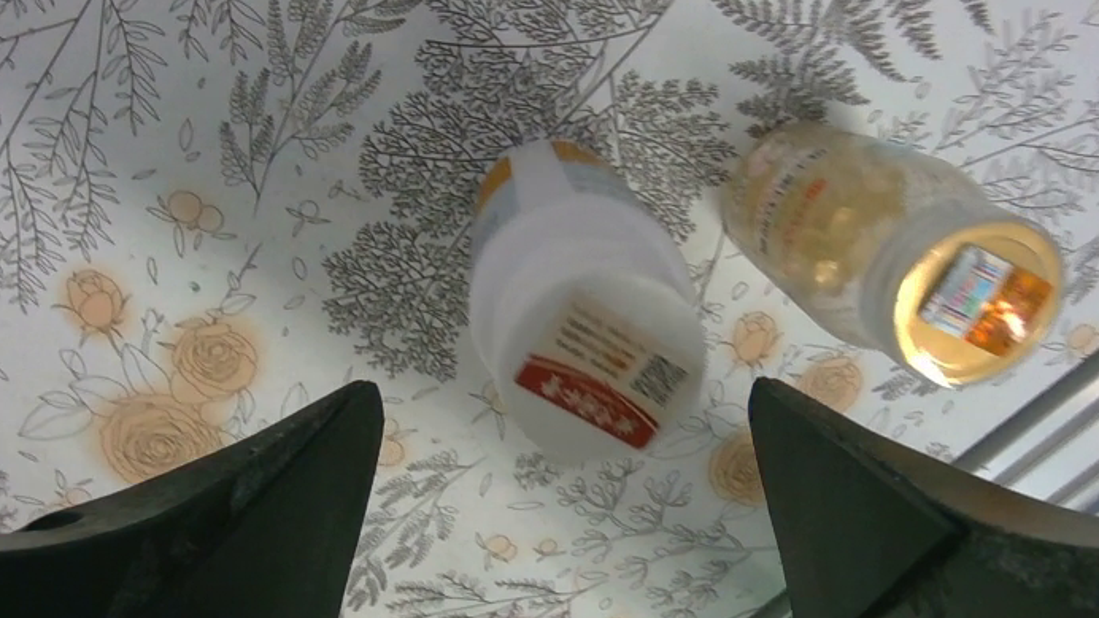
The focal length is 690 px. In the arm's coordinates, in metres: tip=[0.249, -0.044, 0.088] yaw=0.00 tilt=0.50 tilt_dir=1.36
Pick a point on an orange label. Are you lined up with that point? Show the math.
Orange label: pixel (597, 369)
Where the gripper would land: (564, 397)
Error right in the picture: about 0.004 m
Error up in the picture: about 0.016 m
Picture right, in the arm's axes = (cos(yaw), sin(yaw)) = (cos(0.00), sin(0.00)) = (1.000, 0.000)
Picture up, in the arm's axes = (-sin(yaw), cos(yaw)) = (0.000, 1.000)
Move = error right * picture right + error up * picture up = 0.004 * (1.000, 0.000) + 0.016 * (0.000, 1.000) = (0.004, 0.016) m
Target = tip + move = (0.249, -0.044) + (0.004, 0.016) = (0.253, -0.028) m
Length of the move = sqrt(0.004^2 + 0.016^2) = 0.016 m
Lined up (within 0.02 m)? 0.016 < 0.02, so yes
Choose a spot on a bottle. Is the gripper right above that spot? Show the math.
Bottle: pixel (915, 269)
Where the gripper would land: (564, 397)
Error right in the picture: about 0.072 m
Error up in the picture: about 0.027 m
Picture right, in the arm's axes = (cos(yaw), sin(yaw)) = (cos(0.00), sin(0.00)) = (1.000, 0.000)
Picture up, in the arm's axes = (-sin(yaw), cos(yaw)) = (0.000, 1.000)
Move = error right * picture right + error up * picture up = 0.072 * (1.000, 0.000) + 0.027 * (0.000, 1.000) = (0.072, 0.027) m
Target = tip + move = (0.249, -0.044) + (0.072, 0.027) = (0.321, -0.017) m
Length of the move = sqrt(0.072^2 + 0.027^2) = 0.077 m
Lined up (within 0.02 m)? 0.077 >= 0.02, so no
